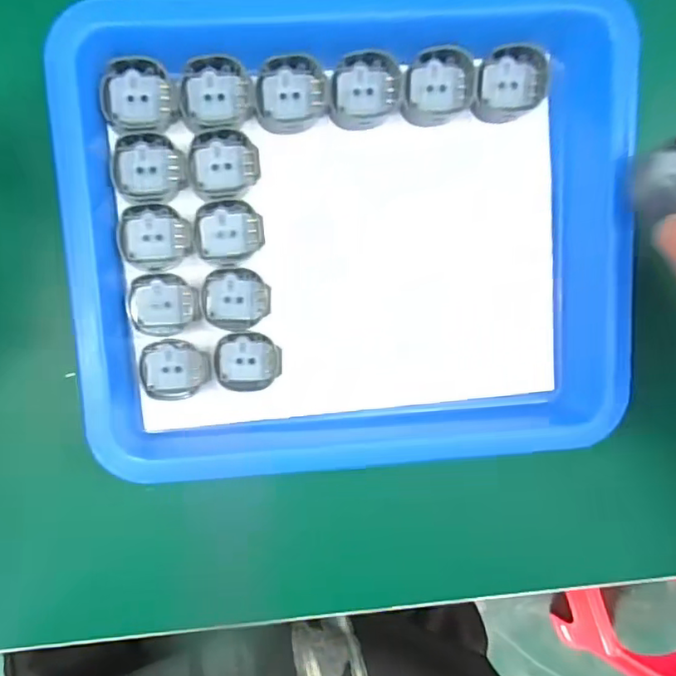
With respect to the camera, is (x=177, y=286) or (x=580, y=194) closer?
(x=177, y=286)

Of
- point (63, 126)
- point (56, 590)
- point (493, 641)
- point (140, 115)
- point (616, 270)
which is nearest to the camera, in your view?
point (63, 126)

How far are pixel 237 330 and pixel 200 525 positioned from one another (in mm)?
203

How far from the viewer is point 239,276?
0.774ft

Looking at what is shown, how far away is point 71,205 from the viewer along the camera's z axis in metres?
0.21

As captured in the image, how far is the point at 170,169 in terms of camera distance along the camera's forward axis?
22.9 centimetres

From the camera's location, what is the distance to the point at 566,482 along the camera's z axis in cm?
34.7

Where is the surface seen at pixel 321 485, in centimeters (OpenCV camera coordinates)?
(-1.3, 10.5, 39.7)

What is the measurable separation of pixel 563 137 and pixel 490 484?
204mm

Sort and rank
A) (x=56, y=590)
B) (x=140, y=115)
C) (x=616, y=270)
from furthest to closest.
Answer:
(x=56, y=590) > (x=616, y=270) > (x=140, y=115)

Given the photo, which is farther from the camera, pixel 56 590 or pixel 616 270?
pixel 56 590

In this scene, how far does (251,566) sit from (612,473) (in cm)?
23.0

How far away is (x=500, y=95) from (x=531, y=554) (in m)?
0.25

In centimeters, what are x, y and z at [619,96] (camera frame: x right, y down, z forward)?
(10.4, -8.9, 25.1)

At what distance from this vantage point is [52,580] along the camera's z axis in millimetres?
317

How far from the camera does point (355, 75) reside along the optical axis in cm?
24.5

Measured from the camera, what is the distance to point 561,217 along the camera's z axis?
26.7 cm

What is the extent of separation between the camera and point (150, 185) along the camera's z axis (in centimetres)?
23.0

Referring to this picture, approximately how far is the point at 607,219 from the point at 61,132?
0.21 metres

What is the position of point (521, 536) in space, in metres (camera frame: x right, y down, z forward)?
(0.111, 0.124, 0.357)

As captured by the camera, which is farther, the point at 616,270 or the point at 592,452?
the point at 592,452

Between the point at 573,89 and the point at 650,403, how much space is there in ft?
0.53

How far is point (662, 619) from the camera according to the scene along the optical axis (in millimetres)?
1121
